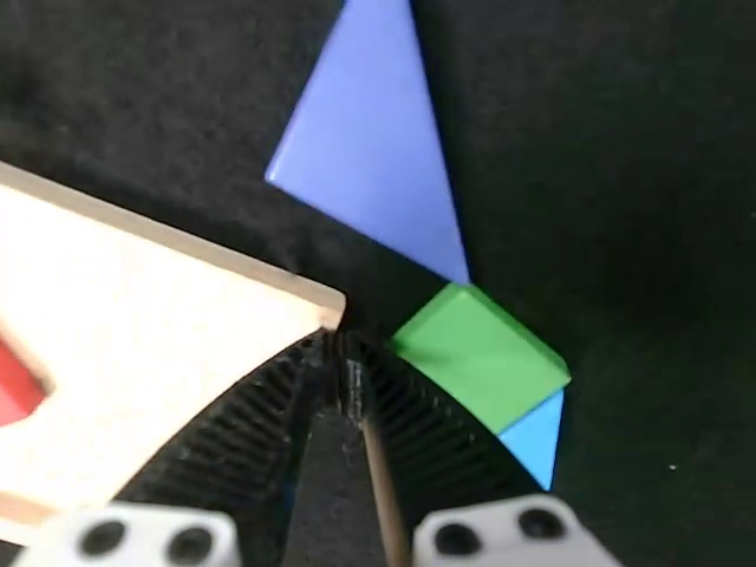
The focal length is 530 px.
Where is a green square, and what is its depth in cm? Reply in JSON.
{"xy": [480, 354], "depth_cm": 12.8}
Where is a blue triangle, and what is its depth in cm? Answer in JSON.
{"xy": [372, 155], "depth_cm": 11.0}
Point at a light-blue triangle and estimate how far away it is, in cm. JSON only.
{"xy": [539, 440], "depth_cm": 14.1}
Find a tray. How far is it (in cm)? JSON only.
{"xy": [177, 307], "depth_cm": 13.6}
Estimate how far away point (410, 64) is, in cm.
10.1
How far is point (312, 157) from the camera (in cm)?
11.0
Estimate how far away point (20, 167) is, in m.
0.118
